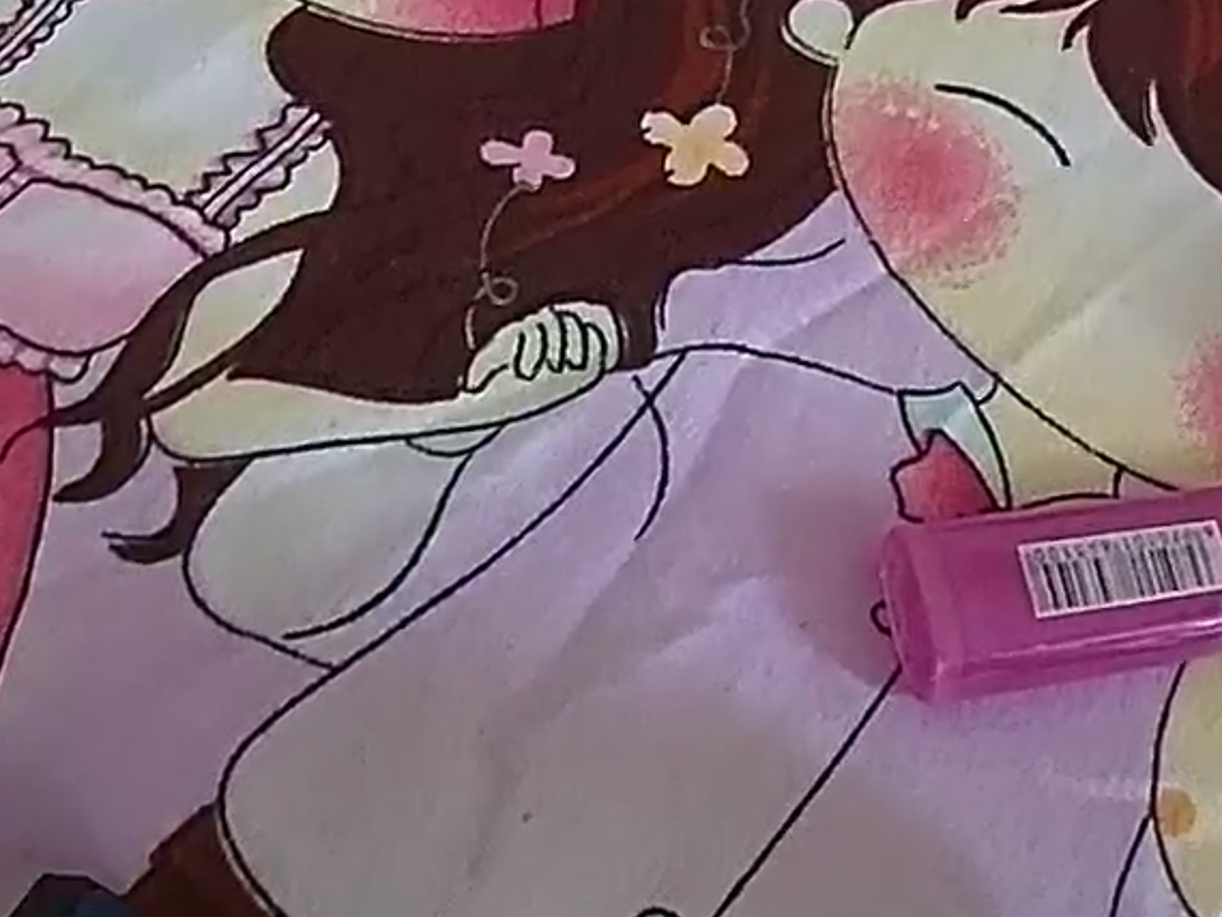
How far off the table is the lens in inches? 4.7 in
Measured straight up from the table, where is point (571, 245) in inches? 0.0 in
